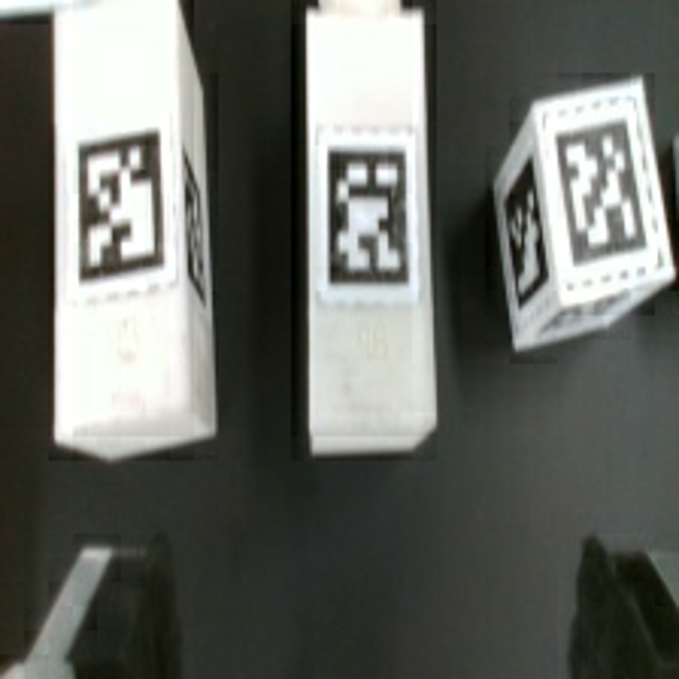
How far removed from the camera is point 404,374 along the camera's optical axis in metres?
0.116

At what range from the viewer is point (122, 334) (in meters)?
0.114

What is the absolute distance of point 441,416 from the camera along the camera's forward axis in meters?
0.145

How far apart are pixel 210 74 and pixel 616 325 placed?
0.447 feet

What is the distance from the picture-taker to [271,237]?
0.149 meters

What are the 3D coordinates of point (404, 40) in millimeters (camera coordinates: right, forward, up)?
(16, 127, 44)

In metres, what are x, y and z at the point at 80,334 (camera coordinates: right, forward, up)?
(-0.062, 0.113, 0.000)

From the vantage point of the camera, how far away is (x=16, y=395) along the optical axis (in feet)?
0.457

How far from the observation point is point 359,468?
142 millimetres

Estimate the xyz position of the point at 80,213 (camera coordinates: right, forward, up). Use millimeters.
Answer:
(-65, 118, 17)

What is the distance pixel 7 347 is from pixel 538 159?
6.03 inches

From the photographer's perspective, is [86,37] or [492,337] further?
[492,337]

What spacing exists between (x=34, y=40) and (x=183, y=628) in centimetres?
11.5

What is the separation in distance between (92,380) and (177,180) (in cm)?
3.3

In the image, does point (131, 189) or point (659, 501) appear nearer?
point (131, 189)

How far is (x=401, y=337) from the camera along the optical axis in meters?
0.117

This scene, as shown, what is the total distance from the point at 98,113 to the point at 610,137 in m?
0.132

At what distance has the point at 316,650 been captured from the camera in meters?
0.134

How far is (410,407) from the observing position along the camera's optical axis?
11.5 centimetres

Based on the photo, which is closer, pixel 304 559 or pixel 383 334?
pixel 383 334
